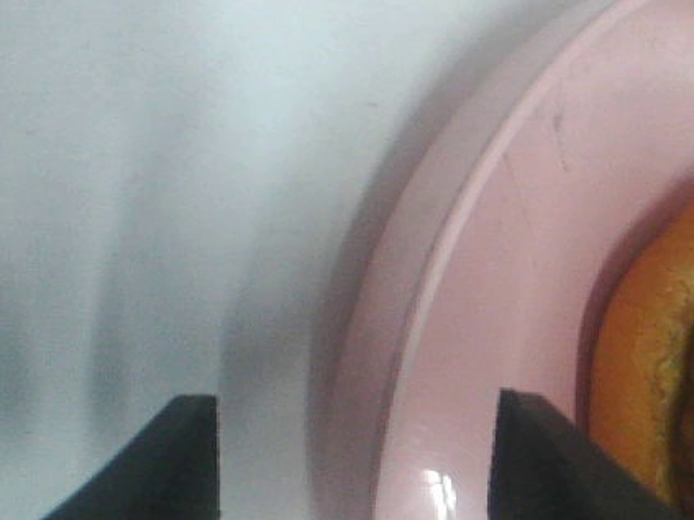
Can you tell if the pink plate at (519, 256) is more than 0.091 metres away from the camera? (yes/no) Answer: yes
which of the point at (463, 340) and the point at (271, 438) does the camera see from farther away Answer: the point at (463, 340)
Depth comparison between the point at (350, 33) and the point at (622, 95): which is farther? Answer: the point at (622, 95)
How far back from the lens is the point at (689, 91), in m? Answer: roughly 0.219 metres
